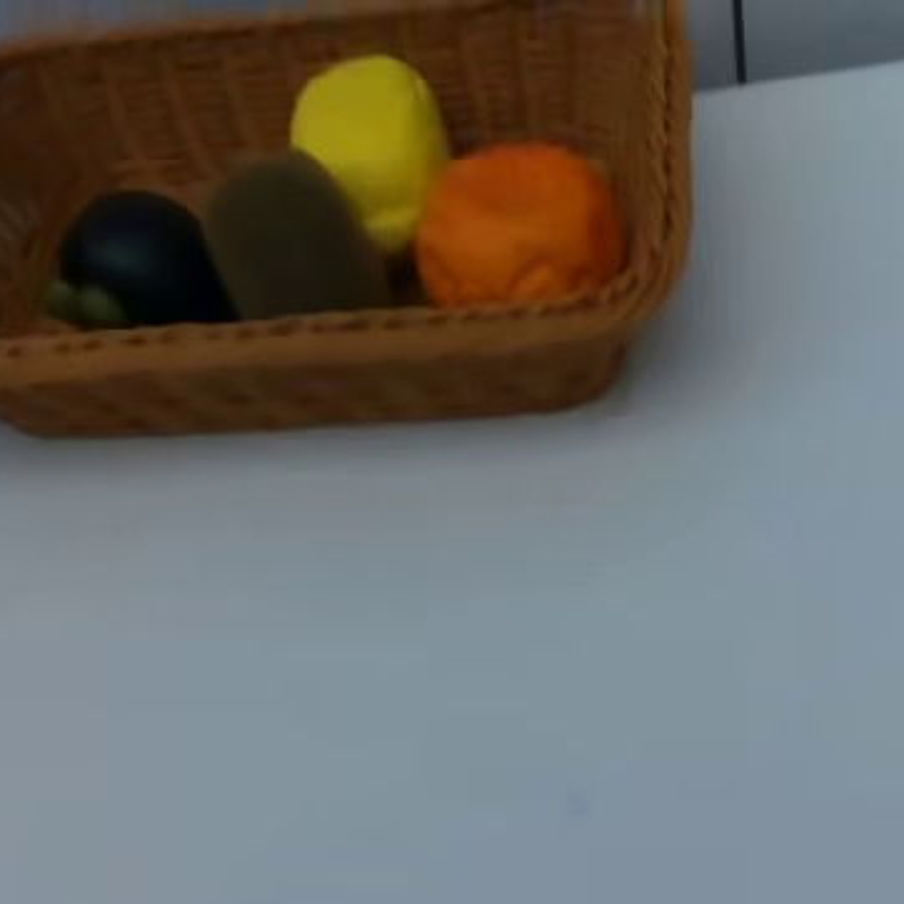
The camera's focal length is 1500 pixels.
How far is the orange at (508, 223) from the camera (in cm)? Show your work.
Actual size ≈ 6.8 cm
Opposite edges: (421, 229), (620, 216)
Size in pixels = √((620 − 421)² + (229 − 216)²) = 199 px
Depth = focal length × actual size ÷ size in pixels = 1500 × 6.8 ÷ 199 = 51.3 cm
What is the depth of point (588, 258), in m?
0.50
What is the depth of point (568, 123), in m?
0.61
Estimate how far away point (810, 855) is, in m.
0.42
